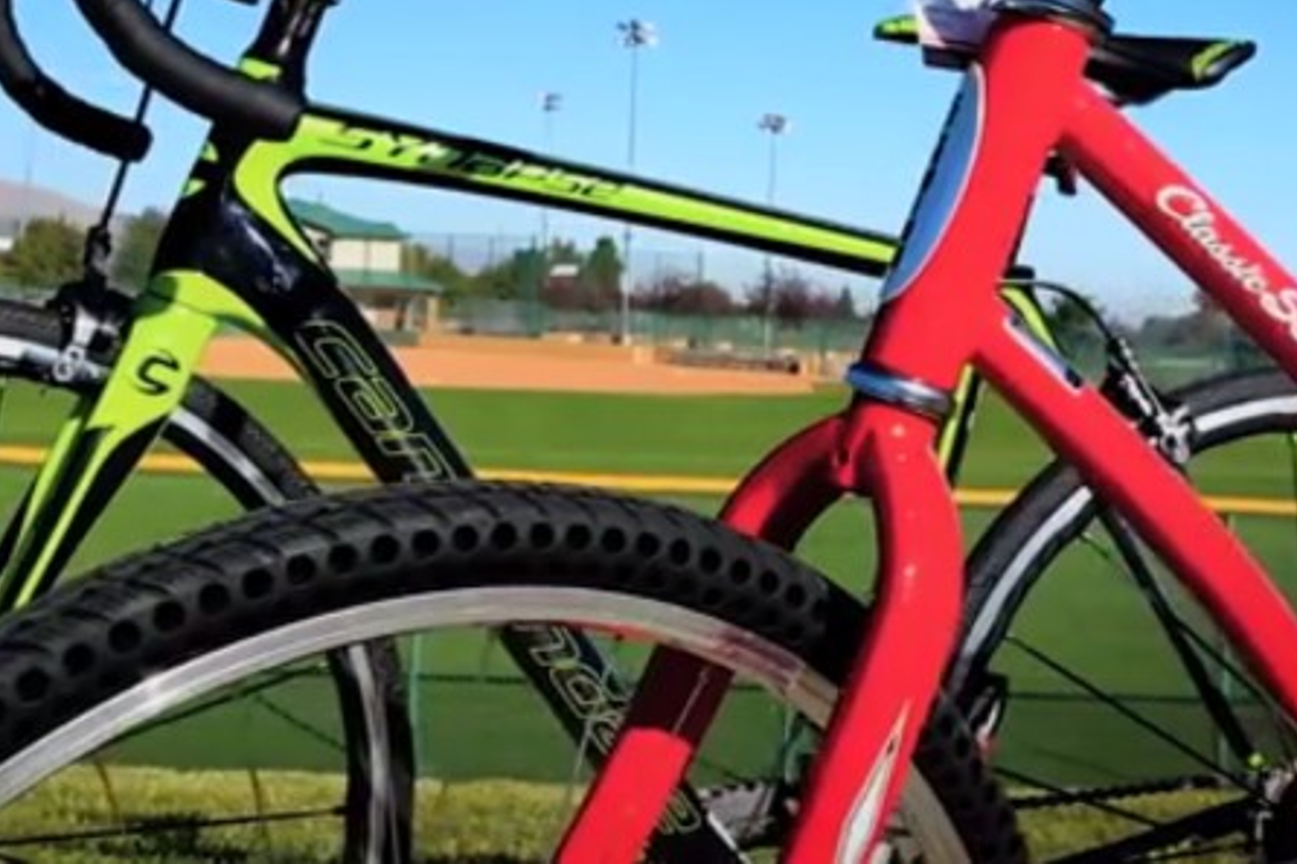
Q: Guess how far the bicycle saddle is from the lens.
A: approximately 2.03 metres
